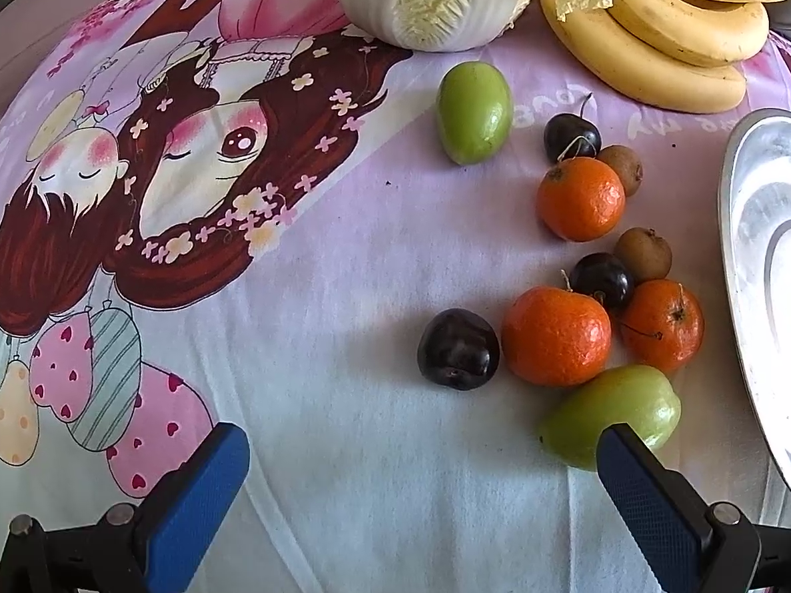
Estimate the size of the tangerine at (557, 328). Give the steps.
True span ≈ 3.4 cm
Edge pixels: (544, 385), (567, 290)
Span in pixels = √((567 - 544)² + (385 - 290)²) = 98 px
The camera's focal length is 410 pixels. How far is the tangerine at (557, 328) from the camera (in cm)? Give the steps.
Distance = focal length · true span / span in pixels = 410 · 3.4 / 98 = 14.2 cm
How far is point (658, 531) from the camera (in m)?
0.07
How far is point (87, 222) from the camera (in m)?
0.18
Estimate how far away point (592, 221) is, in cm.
14.8
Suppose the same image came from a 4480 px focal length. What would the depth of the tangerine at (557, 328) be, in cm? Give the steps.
Distance = focal length · true span / span in pixels = 4480 · 3.4 / 98 = 155.4 cm
